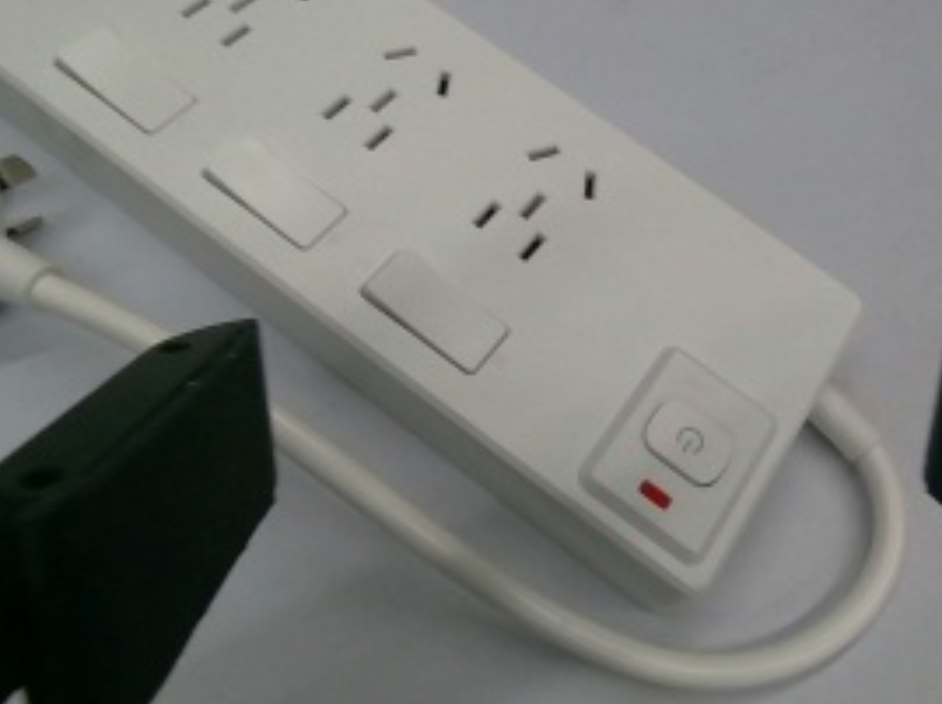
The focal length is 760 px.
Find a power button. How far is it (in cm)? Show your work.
Pixel: (688, 439)
Edge pixels: (651, 417), (727, 467)
Apparent size = √((727 − 651)² + (467 − 417)²) = 91 px
Actual size ≈ 1.8 cm
Distance from the camera = focal length × actual size / apparent size = 760 × 1.8 / 91 = 15.0 cm
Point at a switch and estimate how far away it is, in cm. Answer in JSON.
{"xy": [113, 68], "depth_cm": 16.9}
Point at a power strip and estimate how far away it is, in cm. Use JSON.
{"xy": [537, 292], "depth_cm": 16.5}
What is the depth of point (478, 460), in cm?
16.0
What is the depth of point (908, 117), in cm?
24.2
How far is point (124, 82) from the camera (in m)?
0.168
